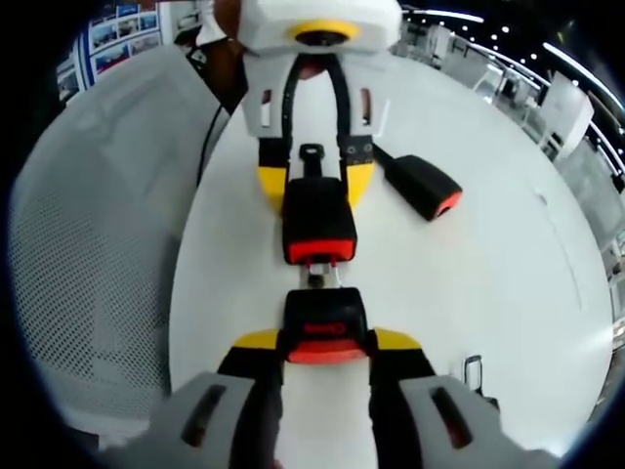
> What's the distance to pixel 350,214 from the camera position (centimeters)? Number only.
14.8
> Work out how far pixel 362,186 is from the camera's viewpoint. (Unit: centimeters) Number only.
15.7
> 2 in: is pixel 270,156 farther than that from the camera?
Yes
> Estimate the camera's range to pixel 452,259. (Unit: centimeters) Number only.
16.0
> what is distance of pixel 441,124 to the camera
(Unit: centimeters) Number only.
31.2
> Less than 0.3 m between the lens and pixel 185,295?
Yes
